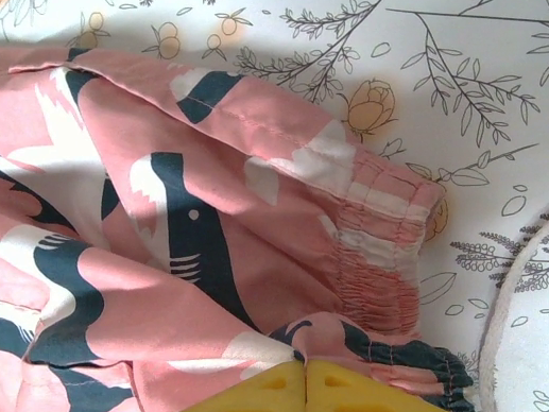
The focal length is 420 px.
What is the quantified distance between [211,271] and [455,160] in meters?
0.09

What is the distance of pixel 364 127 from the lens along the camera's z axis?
151 millimetres

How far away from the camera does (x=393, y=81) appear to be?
0.14 metres

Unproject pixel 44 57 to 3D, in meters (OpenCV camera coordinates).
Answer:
(-0.098, -0.063, 0.184)

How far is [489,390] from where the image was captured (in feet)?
0.47

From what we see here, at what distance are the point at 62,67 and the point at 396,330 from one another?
0.16 metres

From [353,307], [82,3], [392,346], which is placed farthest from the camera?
[82,3]

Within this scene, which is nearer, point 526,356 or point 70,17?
point 526,356

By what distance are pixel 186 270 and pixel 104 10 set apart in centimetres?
13.0

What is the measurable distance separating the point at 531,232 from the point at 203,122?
0.12m

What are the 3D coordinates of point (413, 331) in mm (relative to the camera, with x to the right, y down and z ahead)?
(49, 45, 142)

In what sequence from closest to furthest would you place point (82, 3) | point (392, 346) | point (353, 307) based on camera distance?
point (392, 346)
point (353, 307)
point (82, 3)

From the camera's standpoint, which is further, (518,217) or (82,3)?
(82,3)

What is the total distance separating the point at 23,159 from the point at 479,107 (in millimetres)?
189

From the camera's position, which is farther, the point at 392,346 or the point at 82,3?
the point at 82,3

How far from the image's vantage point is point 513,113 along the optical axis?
13.0 centimetres

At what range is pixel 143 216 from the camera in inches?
6.10

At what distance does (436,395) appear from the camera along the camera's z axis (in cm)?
11.8

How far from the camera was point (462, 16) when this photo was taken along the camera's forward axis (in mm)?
133

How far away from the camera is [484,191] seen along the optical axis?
0.14m

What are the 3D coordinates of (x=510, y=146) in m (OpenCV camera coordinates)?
(0.077, -0.020, 0.131)

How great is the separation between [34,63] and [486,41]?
17.9cm

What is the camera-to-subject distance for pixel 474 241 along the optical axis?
0.14m
